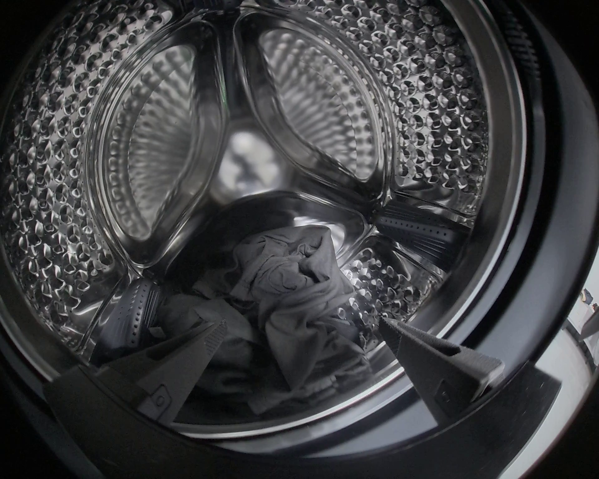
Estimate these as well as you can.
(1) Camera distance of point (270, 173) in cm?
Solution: 19.3cm
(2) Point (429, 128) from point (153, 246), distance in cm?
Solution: 44.1cm
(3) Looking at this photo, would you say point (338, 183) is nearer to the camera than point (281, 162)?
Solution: no
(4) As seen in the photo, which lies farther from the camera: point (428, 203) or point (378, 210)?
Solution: point (378, 210)
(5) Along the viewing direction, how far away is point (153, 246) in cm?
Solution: 19.2cm
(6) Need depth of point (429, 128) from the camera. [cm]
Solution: 16.5cm
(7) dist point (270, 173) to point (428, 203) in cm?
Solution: 23.5cm
